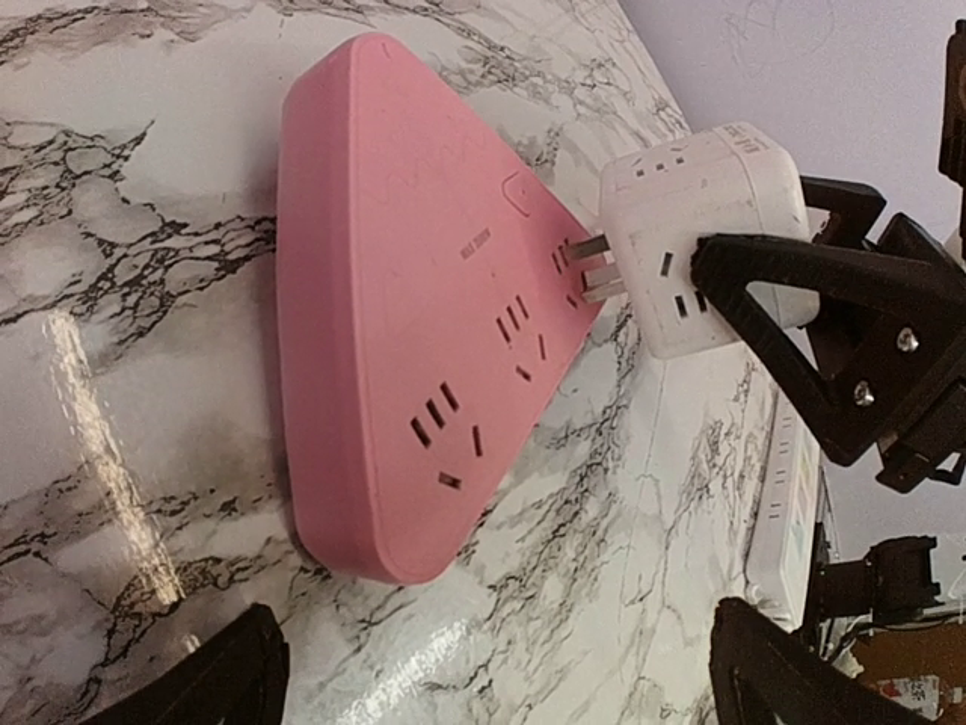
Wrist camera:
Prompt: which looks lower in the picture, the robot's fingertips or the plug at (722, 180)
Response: the robot's fingertips

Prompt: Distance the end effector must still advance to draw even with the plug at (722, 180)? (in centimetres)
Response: 6.7cm

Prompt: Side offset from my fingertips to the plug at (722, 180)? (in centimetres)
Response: right: 5.9cm

